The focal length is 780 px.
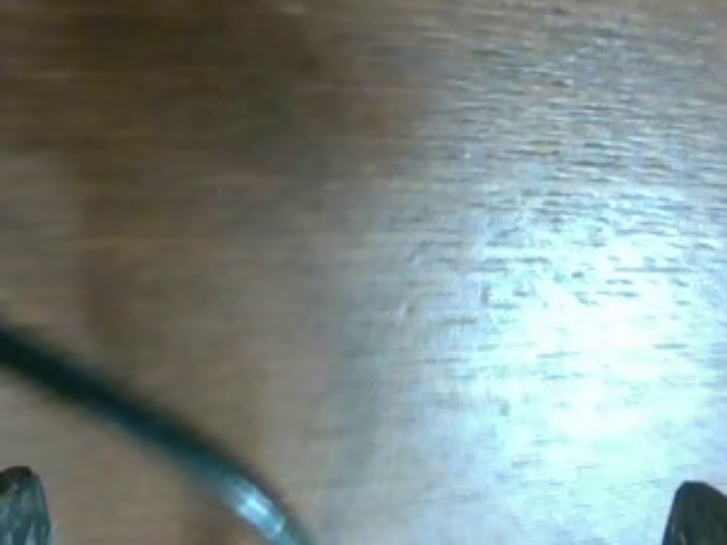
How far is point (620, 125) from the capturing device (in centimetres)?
11.1

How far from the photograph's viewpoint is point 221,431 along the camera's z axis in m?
0.122

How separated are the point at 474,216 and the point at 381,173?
0.055 feet

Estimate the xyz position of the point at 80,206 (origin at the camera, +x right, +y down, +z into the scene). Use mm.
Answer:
(-35, -8, 96)

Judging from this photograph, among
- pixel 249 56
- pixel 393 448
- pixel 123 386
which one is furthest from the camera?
pixel 393 448

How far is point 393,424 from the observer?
13.1 centimetres

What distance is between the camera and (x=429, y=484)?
0.142 meters

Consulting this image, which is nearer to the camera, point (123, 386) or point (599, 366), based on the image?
point (123, 386)

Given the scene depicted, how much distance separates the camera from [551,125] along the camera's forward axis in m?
0.108

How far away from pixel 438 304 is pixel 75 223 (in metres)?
0.054

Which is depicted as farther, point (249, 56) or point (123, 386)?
point (123, 386)

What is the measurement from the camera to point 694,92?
0.112 meters

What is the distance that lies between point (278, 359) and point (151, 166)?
0.036 metres

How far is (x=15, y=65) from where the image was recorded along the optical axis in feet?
0.278

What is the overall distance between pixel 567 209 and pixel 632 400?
4.8 centimetres

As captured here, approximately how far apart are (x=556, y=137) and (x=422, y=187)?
0.81 inches

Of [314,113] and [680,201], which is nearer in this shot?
[314,113]

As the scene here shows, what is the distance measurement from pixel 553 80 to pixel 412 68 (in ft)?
0.068

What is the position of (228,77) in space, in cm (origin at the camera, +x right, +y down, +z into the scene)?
(-1.6, -2.3, 9.2)

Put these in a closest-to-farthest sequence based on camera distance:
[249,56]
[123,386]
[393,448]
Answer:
[249,56], [123,386], [393,448]

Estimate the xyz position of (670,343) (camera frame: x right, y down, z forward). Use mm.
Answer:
(56, 13, 140)

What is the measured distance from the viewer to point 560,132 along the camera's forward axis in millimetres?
109

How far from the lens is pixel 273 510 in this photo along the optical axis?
0.134m
